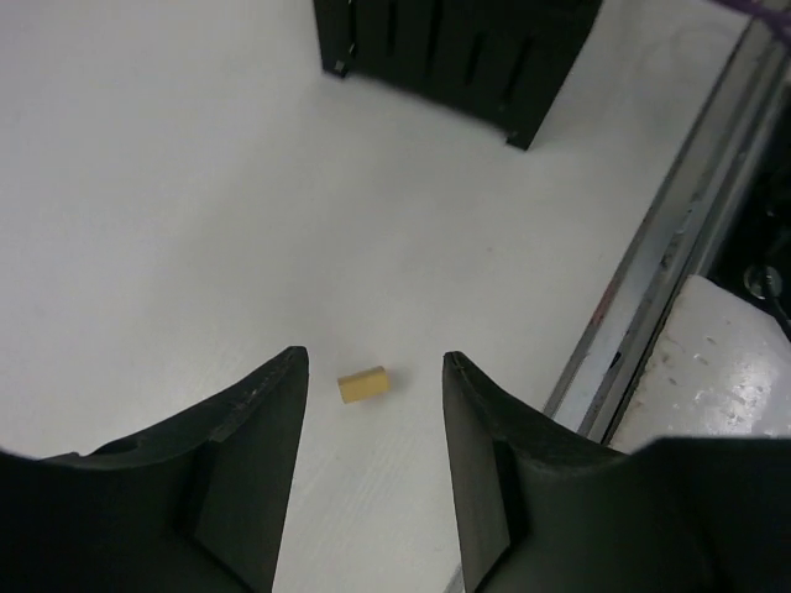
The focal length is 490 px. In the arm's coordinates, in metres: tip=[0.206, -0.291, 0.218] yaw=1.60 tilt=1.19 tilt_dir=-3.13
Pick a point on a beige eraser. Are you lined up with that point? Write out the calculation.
Beige eraser: at (368, 383)
Where the gripper would land if it went straight down: (368, 413)
Offset right in the picture ≈ -0.001 m
Offset up in the picture ≈ 0.015 m
Picture right, in the arm's axes = (cos(yaw), sin(yaw)) = (cos(1.60), sin(1.60)) = (-0.029, 1.000)
Picture up, in the arm's axes = (-sin(yaw), cos(yaw)) = (-1.000, -0.029)
Move = offset right × picture right + offset up × picture up = -0.001 × (-0.029, 1.000) + 0.015 × (-1.000, -0.029) = (-0.015, -0.001) m
Goal = tip + move = (0.206, -0.291) + (-0.015, -0.001) = (0.191, -0.292) m
Distance to move = √((-0.015)² + (-0.001)²) = 0.015 m
Lined up (within 0.02 m)? 0.015 < 0.02, so yes
